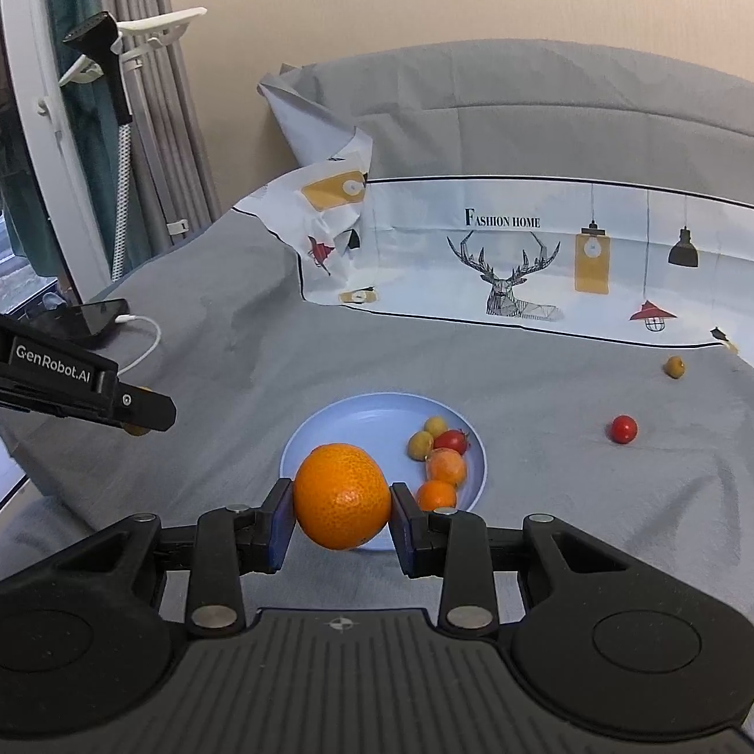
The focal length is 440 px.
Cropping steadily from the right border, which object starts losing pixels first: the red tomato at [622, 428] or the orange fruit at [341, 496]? the red tomato
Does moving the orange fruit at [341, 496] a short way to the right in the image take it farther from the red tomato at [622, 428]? no
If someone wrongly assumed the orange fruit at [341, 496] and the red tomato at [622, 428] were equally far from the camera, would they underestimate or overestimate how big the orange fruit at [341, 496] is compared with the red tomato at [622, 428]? overestimate
